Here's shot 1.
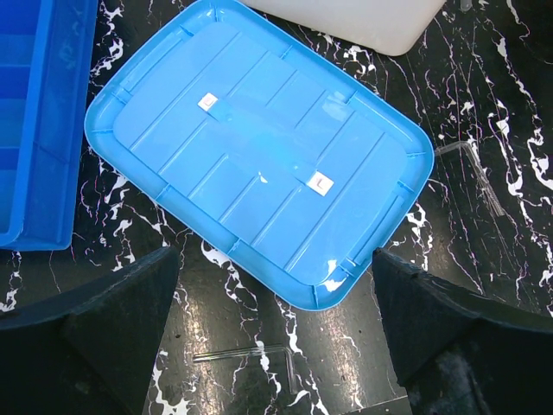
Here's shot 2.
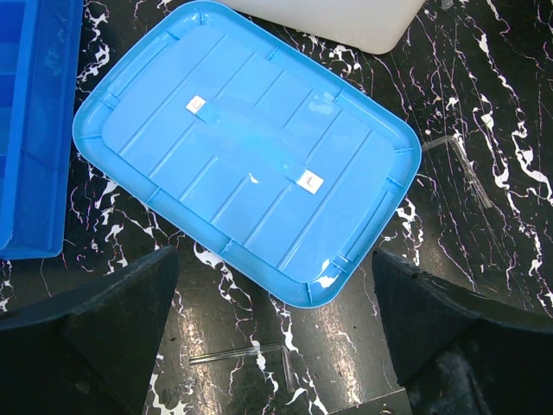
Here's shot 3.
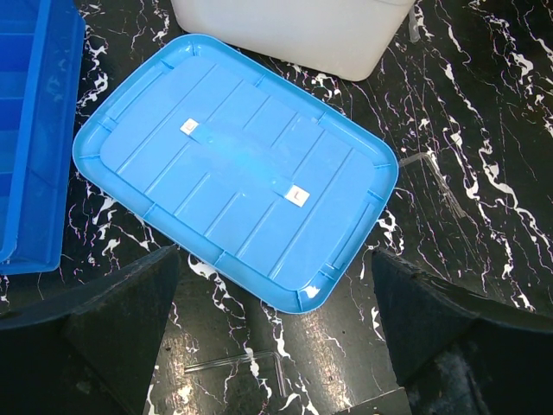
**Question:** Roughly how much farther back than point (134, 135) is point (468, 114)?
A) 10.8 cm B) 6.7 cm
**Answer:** B

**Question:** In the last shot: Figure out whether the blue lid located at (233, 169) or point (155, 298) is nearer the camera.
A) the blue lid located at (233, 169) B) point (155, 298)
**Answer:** B

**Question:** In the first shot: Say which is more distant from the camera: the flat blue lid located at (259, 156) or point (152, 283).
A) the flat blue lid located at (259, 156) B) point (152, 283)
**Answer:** A

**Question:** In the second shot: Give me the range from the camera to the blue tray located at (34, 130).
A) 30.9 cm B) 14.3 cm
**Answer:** A

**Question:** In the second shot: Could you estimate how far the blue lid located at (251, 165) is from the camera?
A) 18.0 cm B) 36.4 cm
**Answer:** B

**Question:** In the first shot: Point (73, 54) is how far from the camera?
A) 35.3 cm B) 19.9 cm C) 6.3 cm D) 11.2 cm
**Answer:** A

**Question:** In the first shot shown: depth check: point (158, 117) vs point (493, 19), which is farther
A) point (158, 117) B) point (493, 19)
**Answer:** B

